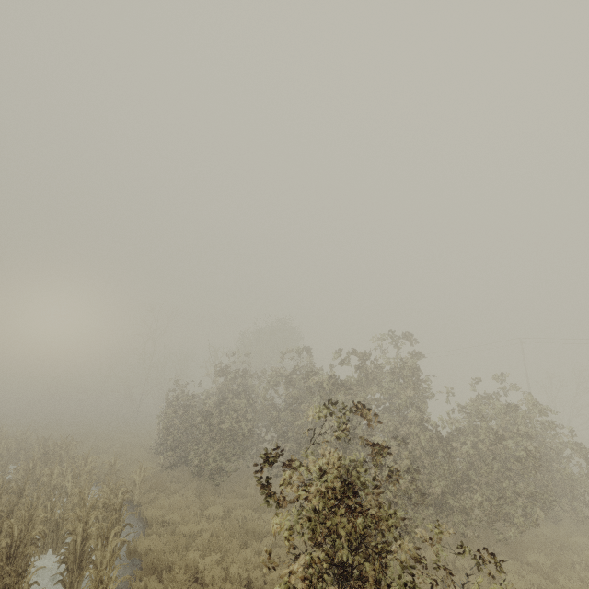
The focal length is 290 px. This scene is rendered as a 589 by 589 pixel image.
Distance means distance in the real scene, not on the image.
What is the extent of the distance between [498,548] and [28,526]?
46.4 ft

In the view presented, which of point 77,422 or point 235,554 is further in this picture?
point 77,422

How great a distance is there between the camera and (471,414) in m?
11.9

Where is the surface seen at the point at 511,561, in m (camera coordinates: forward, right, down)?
(8.94, 6.58, 8.11)

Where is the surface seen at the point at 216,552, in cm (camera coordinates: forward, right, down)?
(838, -221, 735)

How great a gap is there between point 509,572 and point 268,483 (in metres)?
8.65

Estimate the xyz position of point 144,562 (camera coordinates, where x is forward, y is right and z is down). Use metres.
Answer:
(7.60, -3.88, 6.92)

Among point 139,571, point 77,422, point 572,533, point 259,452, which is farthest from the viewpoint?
point 77,422

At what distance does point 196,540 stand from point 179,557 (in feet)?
3.19

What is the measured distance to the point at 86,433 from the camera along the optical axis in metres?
25.2

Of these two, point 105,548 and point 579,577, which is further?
point 579,577

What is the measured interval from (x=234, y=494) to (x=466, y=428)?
10.4 meters

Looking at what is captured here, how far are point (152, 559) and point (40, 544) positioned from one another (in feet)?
12.5

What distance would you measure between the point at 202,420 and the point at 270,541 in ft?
23.5

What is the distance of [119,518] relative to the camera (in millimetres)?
8625

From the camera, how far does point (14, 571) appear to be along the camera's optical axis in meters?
6.35

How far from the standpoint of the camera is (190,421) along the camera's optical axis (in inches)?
670

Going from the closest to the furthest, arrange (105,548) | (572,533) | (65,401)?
(105,548) < (572,533) < (65,401)

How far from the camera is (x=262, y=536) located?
9680mm
